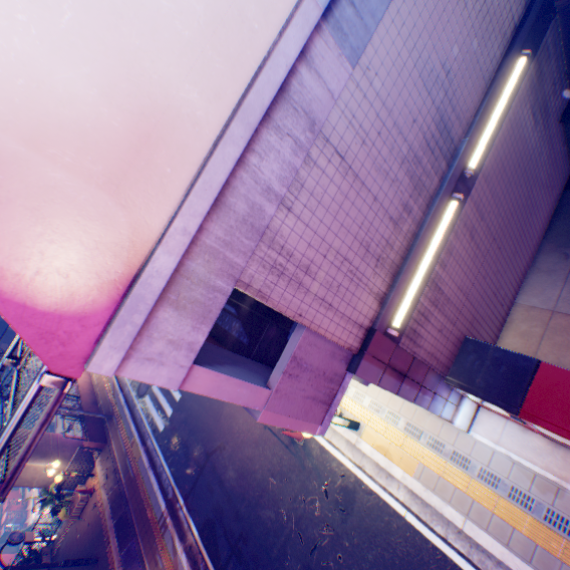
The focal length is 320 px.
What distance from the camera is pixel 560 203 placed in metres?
7.44

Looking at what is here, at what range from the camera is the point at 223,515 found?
10.4 metres

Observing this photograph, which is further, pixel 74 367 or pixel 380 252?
pixel 380 252

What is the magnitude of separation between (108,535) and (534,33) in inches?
803

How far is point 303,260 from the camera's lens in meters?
3.39

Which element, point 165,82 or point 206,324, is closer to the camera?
point 165,82

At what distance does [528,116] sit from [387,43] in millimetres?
4013

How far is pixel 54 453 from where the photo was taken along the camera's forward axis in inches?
683

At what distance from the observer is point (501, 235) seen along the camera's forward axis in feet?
20.0

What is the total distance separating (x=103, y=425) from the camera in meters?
18.9

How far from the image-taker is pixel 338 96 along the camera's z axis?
3.19 metres

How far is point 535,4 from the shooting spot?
4871 mm

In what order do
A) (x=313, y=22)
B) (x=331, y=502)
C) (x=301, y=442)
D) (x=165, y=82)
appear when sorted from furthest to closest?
(x=301, y=442), (x=331, y=502), (x=313, y=22), (x=165, y=82)

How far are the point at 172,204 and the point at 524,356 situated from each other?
544 cm

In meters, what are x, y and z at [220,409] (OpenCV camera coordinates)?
(-2.58, 5.00, 12.86)

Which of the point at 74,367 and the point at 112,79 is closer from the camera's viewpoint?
the point at 112,79

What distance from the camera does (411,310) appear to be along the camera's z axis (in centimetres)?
478

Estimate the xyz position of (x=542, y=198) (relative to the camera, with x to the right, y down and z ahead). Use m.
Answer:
(5.62, -1.89, 6.92)

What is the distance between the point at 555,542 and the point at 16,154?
855 cm

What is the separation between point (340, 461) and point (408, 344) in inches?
206

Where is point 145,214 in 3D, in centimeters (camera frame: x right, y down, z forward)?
(-104, -53, 241)

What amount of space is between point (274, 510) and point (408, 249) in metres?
8.75

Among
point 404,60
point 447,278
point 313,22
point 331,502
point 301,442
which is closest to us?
point 313,22
